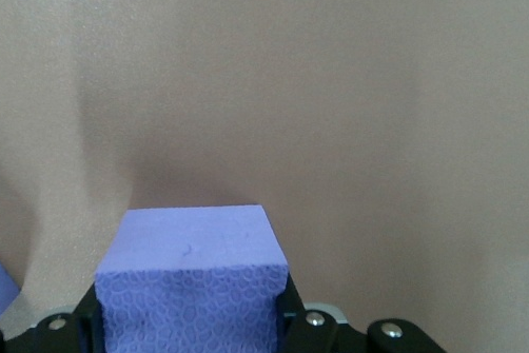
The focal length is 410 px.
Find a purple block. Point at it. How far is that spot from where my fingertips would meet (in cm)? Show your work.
Where the fingertips would meet: at (195, 279), depth ≈ 16.4 cm
Purple block: at (191, 279), depth ≈ 11.9 cm
Forward = object depth − fingertip depth = 11.9 − 16.4 = -4.5 cm
Right of the fingertips ≈ 0.2 cm
Down from the fingertips ≈ -1.6 cm
Total distance = √(forward² + right² + down²) = √((-4.5)² + 0.2² + (-1.6)²) = 4.8 cm
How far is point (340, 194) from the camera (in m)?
0.186
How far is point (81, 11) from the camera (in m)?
0.167
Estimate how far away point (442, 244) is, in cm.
19.3
